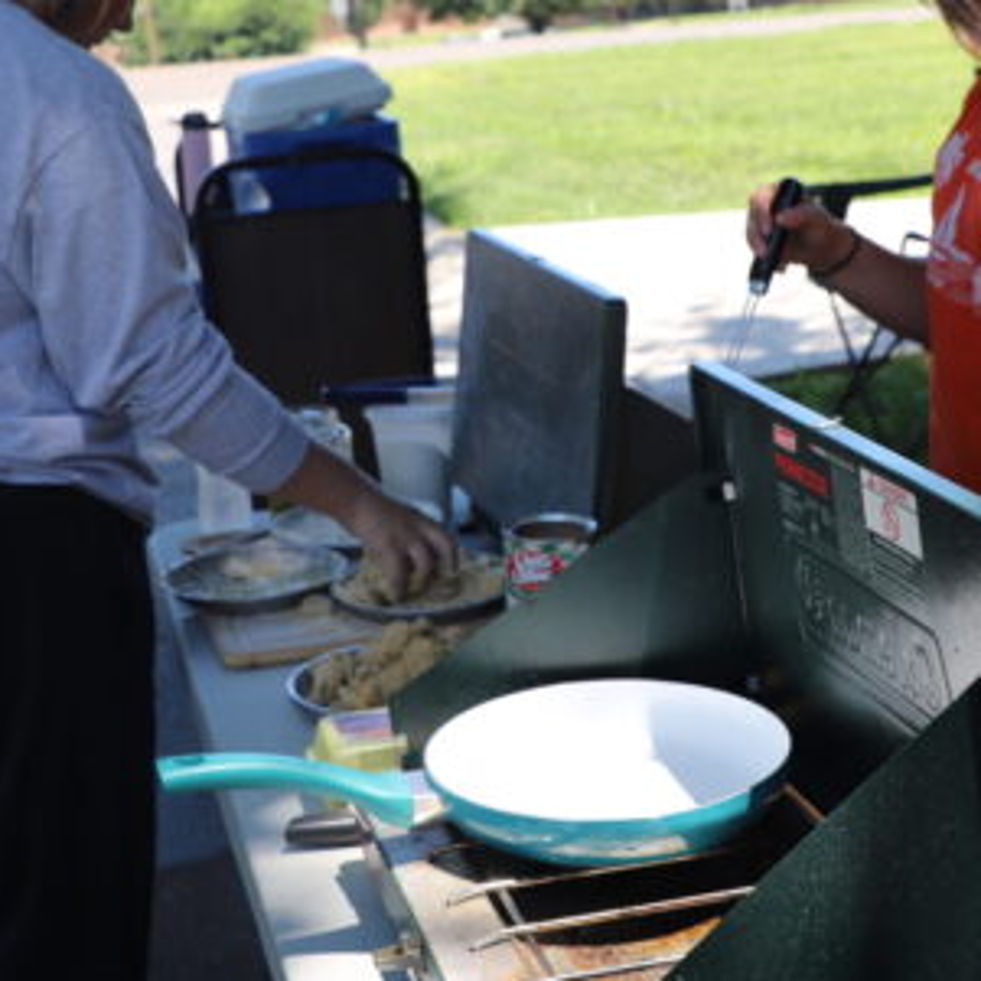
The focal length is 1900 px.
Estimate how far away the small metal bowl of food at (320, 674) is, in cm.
215.9
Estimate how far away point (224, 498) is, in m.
2.879
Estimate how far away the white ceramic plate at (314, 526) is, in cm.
283.6
